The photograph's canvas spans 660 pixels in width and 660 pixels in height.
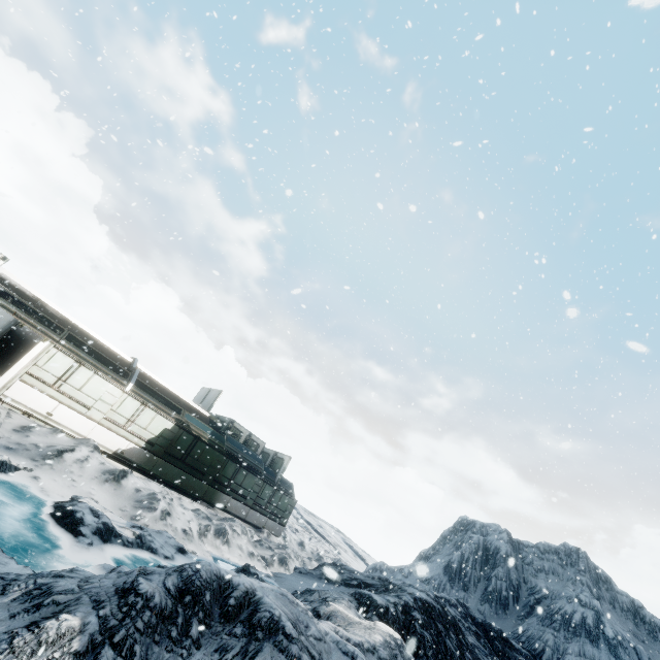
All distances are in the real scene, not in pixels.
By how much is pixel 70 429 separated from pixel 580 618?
109 ft

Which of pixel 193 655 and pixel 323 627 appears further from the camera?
pixel 323 627

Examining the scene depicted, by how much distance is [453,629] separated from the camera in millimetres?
14328

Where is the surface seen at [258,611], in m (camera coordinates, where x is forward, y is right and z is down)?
(4.48, -0.97, 3.82)

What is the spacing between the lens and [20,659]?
2982 millimetres

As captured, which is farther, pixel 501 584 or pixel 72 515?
pixel 501 584

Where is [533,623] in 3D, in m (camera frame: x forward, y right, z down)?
(23.73, 14.65, 21.10)

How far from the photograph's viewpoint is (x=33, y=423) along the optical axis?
1362 cm

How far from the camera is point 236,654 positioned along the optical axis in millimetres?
3883

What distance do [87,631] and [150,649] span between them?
0.66m

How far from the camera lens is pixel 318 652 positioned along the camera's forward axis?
4.52 m

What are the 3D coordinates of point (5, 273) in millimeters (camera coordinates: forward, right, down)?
(15867, -15594, -2702)

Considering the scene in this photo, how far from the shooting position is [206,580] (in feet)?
14.5

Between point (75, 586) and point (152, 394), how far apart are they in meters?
20.5

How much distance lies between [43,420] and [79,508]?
8173mm

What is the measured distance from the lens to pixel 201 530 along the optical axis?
46.8 ft

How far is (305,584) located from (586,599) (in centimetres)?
2160

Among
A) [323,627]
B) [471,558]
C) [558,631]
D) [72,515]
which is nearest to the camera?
[323,627]

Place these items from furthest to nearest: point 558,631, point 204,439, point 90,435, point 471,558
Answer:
point 471,558, point 558,631, point 204,439, point 90,435

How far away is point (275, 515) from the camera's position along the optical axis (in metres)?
22.7

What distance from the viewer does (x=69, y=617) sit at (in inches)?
135

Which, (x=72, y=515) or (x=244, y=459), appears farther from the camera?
(x=244, y=459)

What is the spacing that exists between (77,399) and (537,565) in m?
37.8
